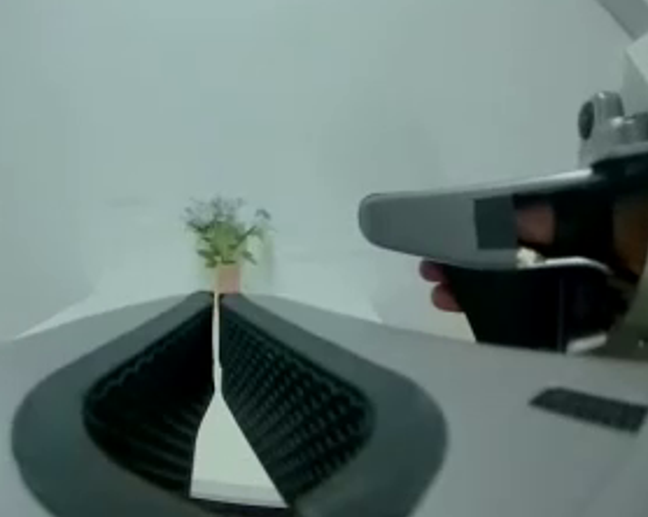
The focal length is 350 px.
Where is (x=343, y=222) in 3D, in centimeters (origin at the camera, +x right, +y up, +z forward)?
(5.4, 9.4, 97.9)

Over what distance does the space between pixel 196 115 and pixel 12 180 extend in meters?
0.69

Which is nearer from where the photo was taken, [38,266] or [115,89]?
[115,89]

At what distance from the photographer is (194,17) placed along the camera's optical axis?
0.81m

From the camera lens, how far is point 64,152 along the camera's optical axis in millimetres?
850

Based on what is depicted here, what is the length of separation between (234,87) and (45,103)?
25.43 inches

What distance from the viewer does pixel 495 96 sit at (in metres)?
0.95

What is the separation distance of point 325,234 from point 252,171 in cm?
25.7

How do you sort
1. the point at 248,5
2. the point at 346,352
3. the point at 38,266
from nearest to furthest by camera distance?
the point at 346,352
the point at 248,5
the point at 38,266

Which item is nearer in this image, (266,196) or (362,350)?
(362,350)

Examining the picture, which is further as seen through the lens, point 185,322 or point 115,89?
point 115,89

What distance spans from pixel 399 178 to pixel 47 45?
1.20 m

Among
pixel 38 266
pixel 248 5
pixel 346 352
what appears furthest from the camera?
pixel 38 266

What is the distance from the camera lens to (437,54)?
91.2cm

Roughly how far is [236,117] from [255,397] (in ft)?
2.98

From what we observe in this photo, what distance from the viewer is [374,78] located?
2.969 feet

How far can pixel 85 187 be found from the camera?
884 millimetres

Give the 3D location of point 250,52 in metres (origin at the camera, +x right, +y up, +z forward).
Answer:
(-0.180, 0.564, 0.850)

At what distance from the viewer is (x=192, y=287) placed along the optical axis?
0.98 meters

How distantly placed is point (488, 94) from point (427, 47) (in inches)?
8.58

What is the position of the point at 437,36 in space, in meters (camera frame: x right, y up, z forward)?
(0.364, 0.596, 0.902)

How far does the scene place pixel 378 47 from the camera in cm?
89.0

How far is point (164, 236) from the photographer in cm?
93.8
